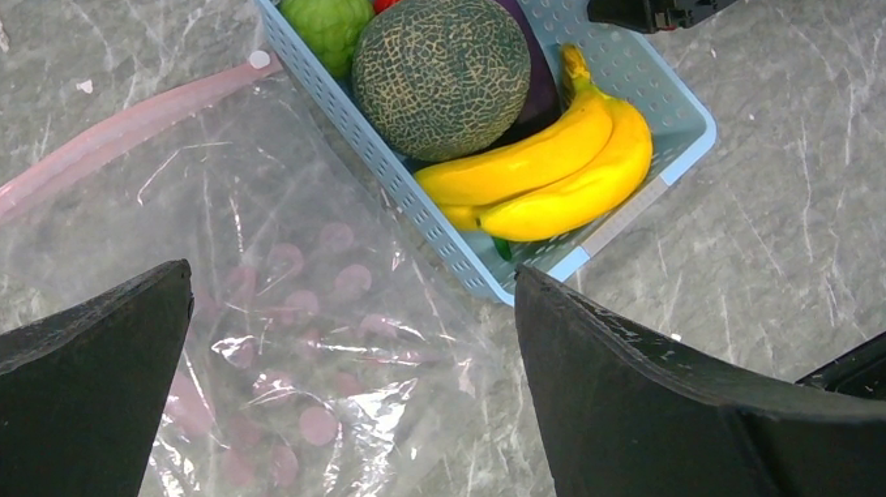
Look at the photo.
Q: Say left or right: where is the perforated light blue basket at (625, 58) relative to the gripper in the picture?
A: Right
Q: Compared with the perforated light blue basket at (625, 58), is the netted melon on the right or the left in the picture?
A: Left
